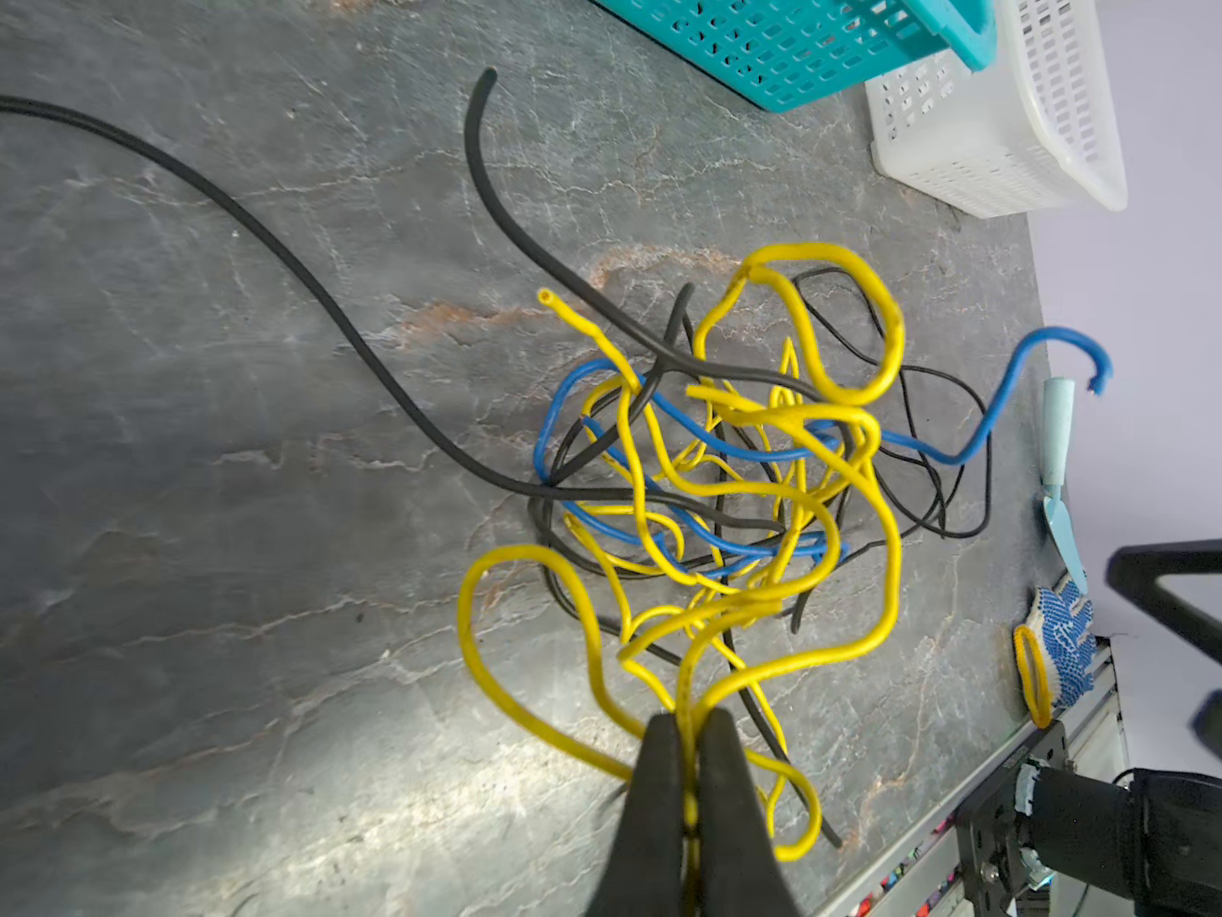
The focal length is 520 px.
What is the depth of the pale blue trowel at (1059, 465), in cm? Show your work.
True size: about 17.4 cm
Edges: (1054, 377), (1066, 567)
Size in the image = sqrt((1066 - 1054)^2 + (567 - 377)^2) = 190 px
Distance = focal length * true size / size in the image = 520 * 17.4 / 190 = 47.6 cm
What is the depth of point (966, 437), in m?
0.42
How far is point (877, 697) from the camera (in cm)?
29.7
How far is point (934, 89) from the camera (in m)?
0.32
